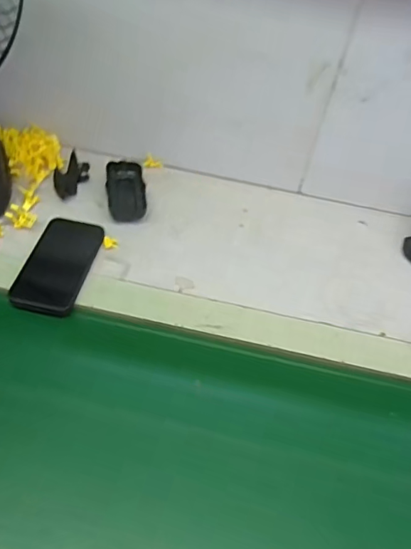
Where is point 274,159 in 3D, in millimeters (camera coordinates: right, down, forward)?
(98, -162, 708)

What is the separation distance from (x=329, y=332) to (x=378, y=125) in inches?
10.65

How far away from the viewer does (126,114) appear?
26.12 inches

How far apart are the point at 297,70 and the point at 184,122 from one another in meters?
0.16

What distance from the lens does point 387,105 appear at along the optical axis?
2.013 feet

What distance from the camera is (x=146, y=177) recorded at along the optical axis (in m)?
0.71

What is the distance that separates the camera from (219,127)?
686 mm

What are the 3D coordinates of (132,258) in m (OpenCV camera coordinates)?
(-0.092, -0.020, 0.611)

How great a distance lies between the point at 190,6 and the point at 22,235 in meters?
0.33

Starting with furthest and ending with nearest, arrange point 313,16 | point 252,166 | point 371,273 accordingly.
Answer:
point 252,166
point 371,273
point 313,16

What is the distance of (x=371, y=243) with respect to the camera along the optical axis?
0.68m

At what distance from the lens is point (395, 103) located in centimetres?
61.1

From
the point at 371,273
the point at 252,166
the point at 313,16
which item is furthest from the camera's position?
the point at 252,166

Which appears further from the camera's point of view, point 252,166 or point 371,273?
point 252,166

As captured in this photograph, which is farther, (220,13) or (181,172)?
(181,172)

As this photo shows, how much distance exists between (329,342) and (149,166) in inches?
14.46

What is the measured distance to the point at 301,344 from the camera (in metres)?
0.55

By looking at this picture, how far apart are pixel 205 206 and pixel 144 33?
0.22 meters

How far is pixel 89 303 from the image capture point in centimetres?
55.5

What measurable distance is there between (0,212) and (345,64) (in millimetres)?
459

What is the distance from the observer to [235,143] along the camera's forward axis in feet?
2.30

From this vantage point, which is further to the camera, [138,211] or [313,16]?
[138,211]

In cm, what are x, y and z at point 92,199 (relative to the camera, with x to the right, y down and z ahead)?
(-15.4, -10.1, 66.3)
